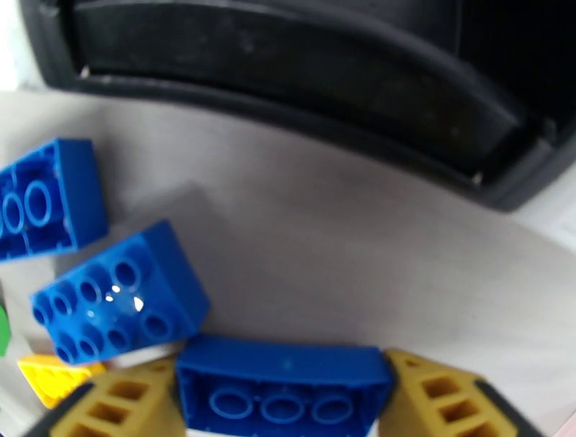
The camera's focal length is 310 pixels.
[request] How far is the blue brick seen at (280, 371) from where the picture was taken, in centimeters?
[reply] 8 cm.
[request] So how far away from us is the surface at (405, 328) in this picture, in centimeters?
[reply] 10 cm.
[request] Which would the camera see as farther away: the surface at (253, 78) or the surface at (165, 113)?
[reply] The surface at (165, 113).
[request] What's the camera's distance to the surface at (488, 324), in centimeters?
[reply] 10 cm.
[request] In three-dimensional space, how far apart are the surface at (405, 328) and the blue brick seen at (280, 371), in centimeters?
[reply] 5 cm.
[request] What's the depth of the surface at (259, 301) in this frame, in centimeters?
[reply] 9 cm.
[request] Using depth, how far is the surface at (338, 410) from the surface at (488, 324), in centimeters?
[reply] 7 cm.
